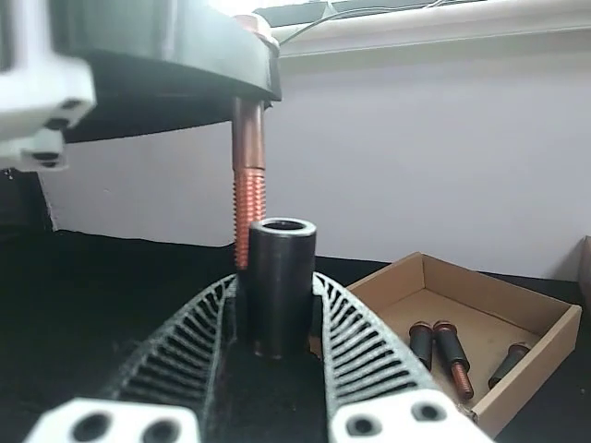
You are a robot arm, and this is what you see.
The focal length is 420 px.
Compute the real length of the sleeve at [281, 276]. ~4.4 cm.
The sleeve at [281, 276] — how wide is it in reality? ~2.2 cm.
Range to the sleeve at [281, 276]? ~12.0 cm.
